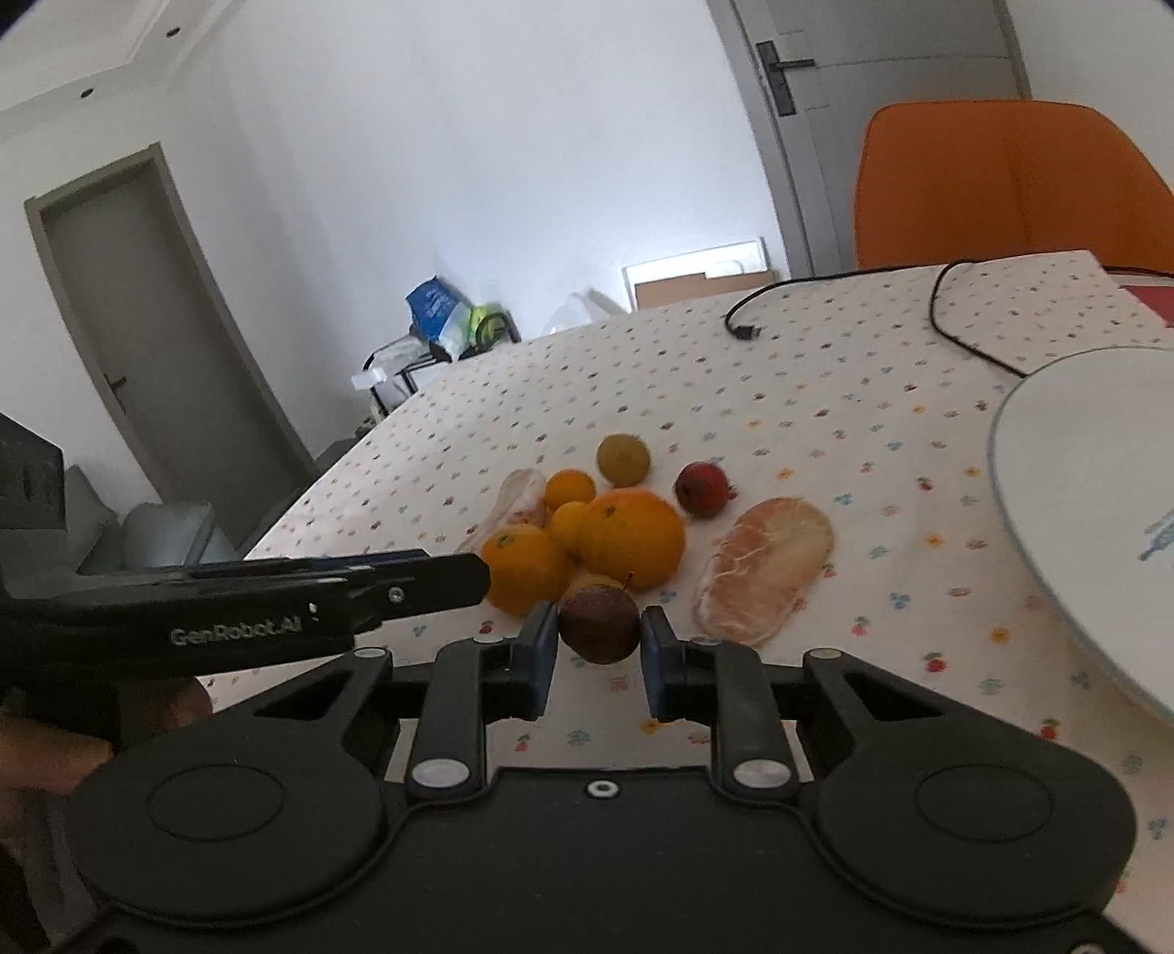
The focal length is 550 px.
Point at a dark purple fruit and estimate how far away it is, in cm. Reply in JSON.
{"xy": [599, 624], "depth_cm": 12.2}
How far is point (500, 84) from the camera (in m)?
1.355
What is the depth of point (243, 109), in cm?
154.8
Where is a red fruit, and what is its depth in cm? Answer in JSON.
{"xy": [703, 489], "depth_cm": 22.6}
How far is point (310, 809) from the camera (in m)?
0.045
